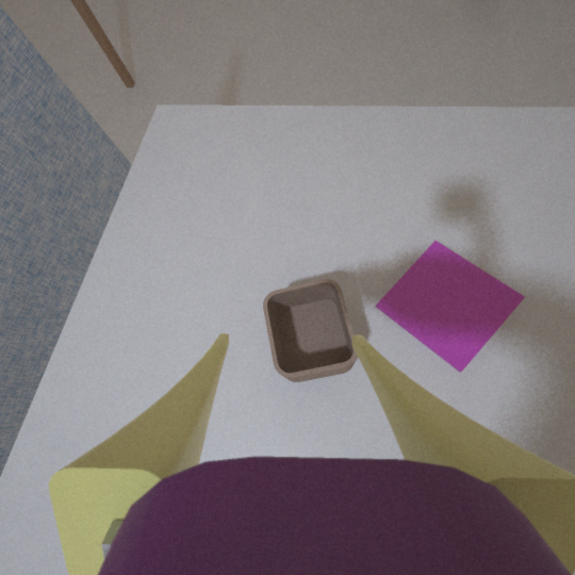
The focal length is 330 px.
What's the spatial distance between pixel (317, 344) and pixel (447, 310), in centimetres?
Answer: 14.3 cm
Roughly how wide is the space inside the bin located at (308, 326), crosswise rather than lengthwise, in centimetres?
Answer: 7.3 cm
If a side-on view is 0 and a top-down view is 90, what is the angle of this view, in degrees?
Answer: 69°
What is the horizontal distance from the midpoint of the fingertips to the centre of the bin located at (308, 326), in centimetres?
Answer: 4.3 cm
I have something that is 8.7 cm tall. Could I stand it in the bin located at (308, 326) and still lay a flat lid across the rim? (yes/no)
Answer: No
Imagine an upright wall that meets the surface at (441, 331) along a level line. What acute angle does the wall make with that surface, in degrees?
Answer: 90°
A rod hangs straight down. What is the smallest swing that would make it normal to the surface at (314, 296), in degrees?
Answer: 89°
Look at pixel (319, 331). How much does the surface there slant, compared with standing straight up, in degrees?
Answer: 90°
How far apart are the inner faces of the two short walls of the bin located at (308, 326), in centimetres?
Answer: 8.1 cm
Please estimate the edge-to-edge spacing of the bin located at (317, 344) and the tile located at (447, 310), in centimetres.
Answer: 3.7 cm
